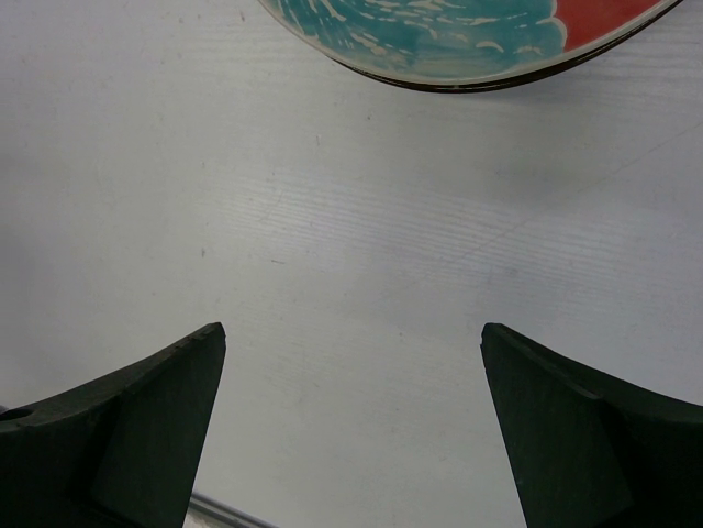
Out of the spot at pixel (298, 440) and the spot at pixel (540, 239), the one further from the camera is the spot at pixel (298, 440).
The image puts the spot at pixel (230, 438) at a depth of 0.381 m.
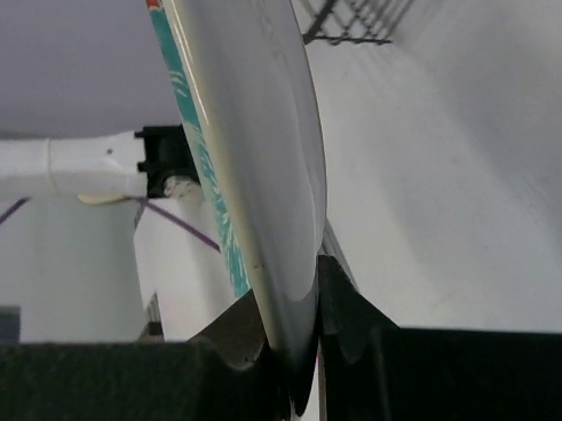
Out of the spot at pixel (131, 101) and the spot at pixel (345, 71), the one further from the camera is the spot at pixel (131, 101).
The image puts the spot at pixel (554, 245) at a depth of 0.290 m.
